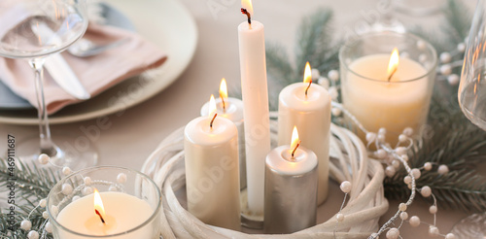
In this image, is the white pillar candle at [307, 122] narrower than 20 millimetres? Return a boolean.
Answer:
false
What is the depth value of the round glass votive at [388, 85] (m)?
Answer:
about 0.816 metres
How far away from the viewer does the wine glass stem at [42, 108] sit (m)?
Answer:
about 0.816 metres
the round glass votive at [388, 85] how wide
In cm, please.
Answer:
about 8.6 centimetres
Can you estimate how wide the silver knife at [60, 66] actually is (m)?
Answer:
about 0.019 metres
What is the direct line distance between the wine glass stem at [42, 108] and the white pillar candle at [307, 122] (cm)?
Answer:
about 24.8 centimetres
